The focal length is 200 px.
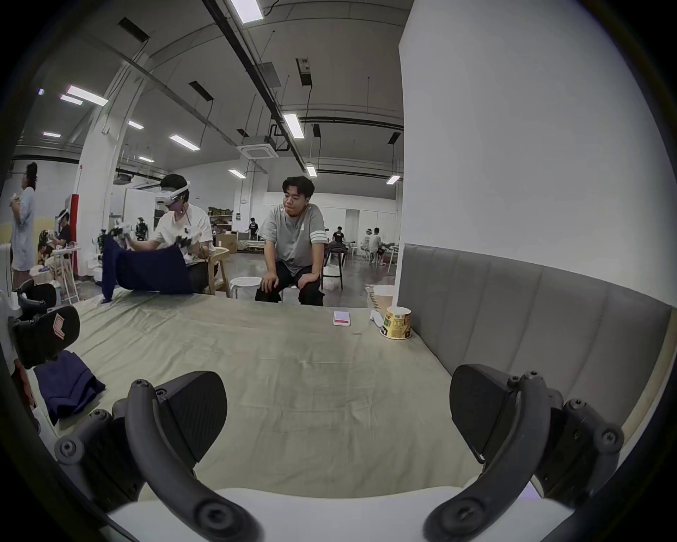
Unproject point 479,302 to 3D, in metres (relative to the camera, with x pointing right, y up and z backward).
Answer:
(0.369, -0.080, -0.441)

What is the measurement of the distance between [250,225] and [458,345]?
822.4cm

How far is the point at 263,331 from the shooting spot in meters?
0.728

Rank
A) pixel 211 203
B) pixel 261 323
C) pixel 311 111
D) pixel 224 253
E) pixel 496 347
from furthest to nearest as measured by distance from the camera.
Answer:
pixel 211 203 → pixel 311 111 → pixel 224 253 → pixel 261 323 → pixel 496 347

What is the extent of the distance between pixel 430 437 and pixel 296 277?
1328mm

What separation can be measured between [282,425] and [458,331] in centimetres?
53.1

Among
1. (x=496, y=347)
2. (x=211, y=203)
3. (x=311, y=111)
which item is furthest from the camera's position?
(x=211, y=203)

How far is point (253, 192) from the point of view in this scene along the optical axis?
7427 mm

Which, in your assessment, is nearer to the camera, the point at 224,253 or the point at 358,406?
the point at 358,406

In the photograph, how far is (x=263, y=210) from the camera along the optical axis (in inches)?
295.90

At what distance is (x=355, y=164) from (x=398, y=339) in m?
8.445

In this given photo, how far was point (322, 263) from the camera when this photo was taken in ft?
4.433

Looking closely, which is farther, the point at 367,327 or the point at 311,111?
the point at 311,111

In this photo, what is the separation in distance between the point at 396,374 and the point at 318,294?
0.842m

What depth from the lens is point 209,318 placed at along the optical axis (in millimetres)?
754

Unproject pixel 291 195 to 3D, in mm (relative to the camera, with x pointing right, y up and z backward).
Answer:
(-308, 500, -1240)

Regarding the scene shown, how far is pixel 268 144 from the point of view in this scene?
178.40 inches

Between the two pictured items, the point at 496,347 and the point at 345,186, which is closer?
the point at 496,347

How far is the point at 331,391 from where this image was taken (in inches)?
17.93

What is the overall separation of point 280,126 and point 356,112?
2.096 m

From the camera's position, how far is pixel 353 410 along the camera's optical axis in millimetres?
394

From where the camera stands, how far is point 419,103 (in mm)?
993

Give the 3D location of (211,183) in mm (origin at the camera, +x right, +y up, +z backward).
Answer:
(-5641, 3931, -7230)
